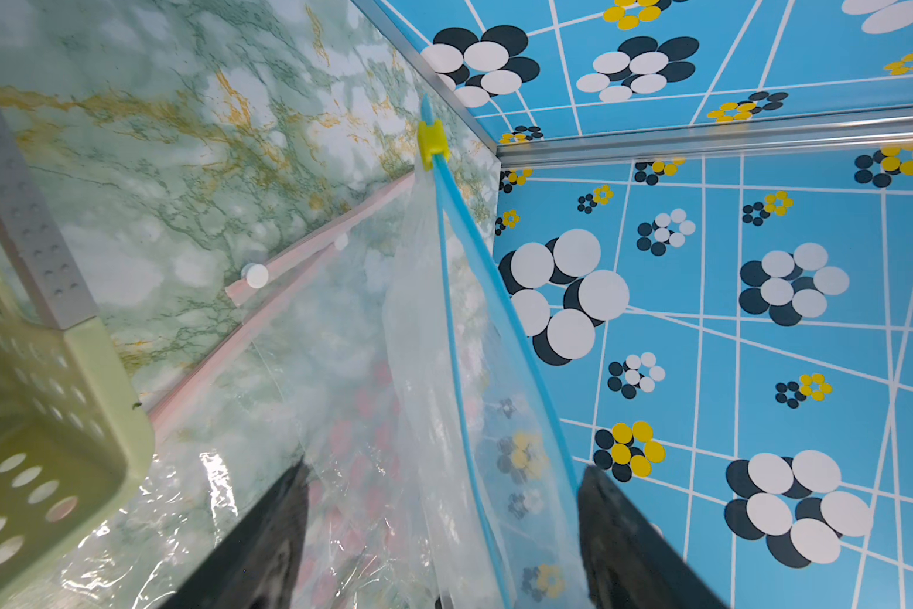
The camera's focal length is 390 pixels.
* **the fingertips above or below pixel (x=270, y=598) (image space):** Above.
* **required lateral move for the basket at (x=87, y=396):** Left.
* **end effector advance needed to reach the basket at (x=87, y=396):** 4.5 centimeters.
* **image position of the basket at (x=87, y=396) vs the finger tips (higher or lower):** Higher.
